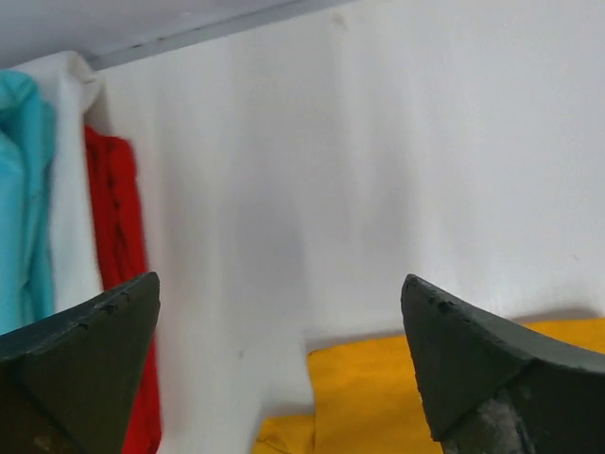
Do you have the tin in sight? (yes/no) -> no
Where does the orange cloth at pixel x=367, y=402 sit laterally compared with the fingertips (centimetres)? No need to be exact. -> right 5
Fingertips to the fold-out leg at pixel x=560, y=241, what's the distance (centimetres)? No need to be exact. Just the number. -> can't see any fold-out leg
